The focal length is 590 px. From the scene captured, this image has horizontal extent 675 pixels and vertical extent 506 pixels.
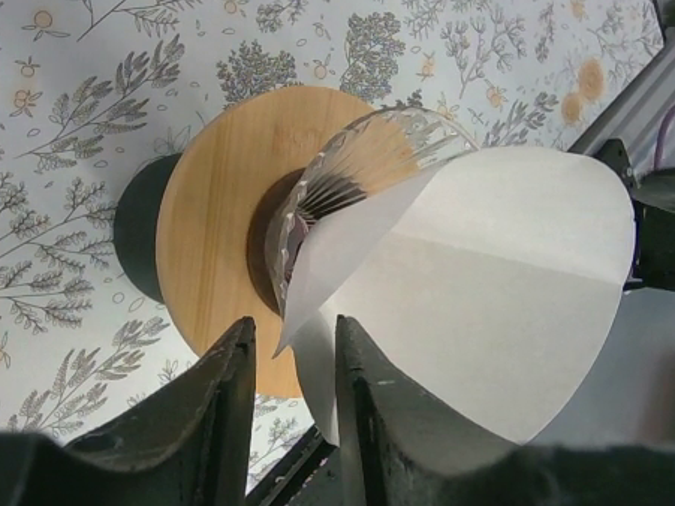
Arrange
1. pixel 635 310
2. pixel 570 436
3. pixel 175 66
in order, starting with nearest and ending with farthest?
pixel 175 66
pixel 570 436
pixel 635 310

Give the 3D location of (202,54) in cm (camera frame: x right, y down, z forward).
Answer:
(-7.9, -11.6, 33.9)

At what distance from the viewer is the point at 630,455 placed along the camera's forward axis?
34 mm

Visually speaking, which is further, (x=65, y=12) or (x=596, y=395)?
(x=596, y=395)

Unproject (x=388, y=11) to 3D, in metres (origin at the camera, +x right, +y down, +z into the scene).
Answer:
(0.035, -0.170, 0.416)

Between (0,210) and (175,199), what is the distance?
14.8 cm

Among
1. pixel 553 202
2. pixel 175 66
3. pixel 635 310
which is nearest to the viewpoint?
pixel 553 202

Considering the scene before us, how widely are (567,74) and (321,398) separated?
48.7 cm

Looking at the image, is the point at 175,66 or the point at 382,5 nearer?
the point at 175,66

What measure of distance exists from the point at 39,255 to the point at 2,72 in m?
0.093

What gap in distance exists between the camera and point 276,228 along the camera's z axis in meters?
0.201

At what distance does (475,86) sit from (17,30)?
332 mm

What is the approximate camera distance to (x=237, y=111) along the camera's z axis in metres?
0.201

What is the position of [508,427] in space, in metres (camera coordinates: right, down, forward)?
(0.051, 0.052, 0.178)

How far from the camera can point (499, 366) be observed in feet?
0.599

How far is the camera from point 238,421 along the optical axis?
0.342ft

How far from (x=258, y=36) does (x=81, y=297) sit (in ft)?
0.616

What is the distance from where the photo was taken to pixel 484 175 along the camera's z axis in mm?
161

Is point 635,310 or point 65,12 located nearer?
point 65,12

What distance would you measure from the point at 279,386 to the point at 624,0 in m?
0.557

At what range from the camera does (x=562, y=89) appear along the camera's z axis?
1.776 feet

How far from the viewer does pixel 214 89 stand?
1.134 feet

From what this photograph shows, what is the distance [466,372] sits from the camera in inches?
7.12
